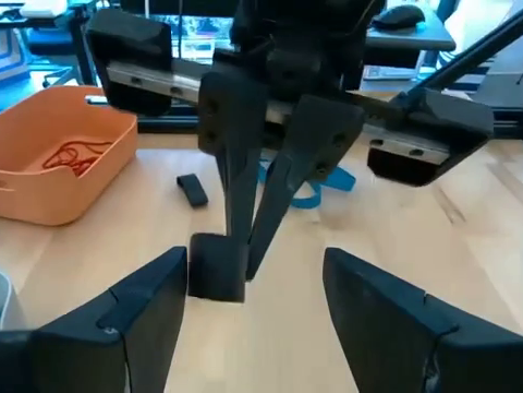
Input: Along the gripper's axis, how far is the orange basket seen at x=7, y=157 ahead of the jaws? Tell me briefly.
Output: The orange basket seen at x=7, y=157: 0.317 metres.
Input: Tell me the sideways offset of the orange basket seen at x=7, y=157 relative to the end effector. Tell me briefly.
Output: Approximately 0.276 metres left.
